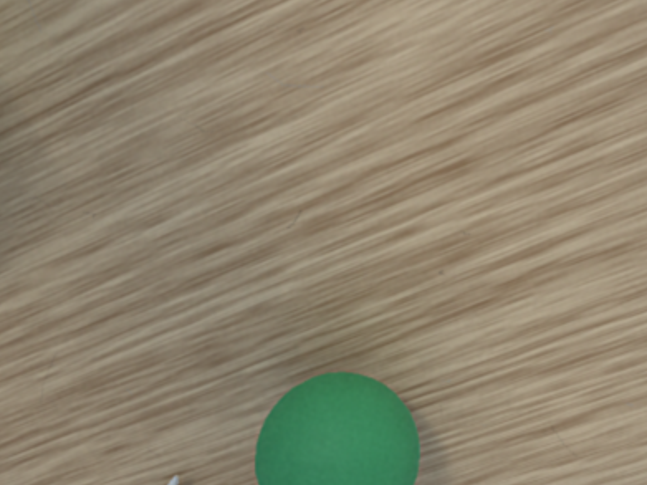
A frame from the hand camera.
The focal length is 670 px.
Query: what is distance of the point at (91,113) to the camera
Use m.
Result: Approx. 0.159 m
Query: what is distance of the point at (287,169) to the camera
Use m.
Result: Approx. 0.156 m
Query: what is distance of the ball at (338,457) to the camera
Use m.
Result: Approx. 0.146 m
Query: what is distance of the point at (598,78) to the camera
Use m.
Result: Approx. 0.133 m
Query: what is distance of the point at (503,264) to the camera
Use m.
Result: Approx. 0.156 m
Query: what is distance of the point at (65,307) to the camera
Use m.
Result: Approx. 0.184 m
